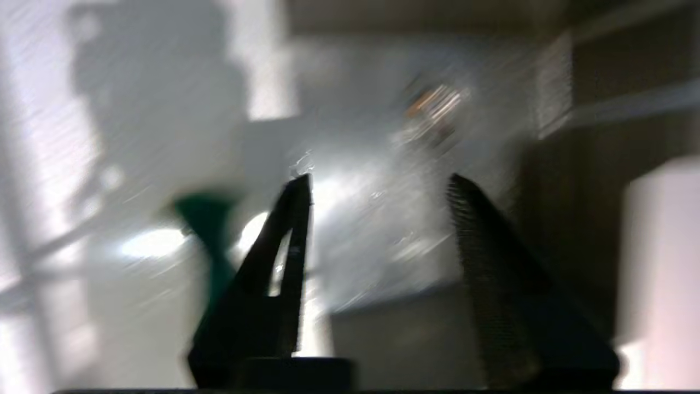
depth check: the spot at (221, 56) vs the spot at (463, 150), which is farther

The spot at (463, 150) sits farther back.

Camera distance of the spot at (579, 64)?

Maybe 551mm.

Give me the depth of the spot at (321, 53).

About 468mm from the camera.

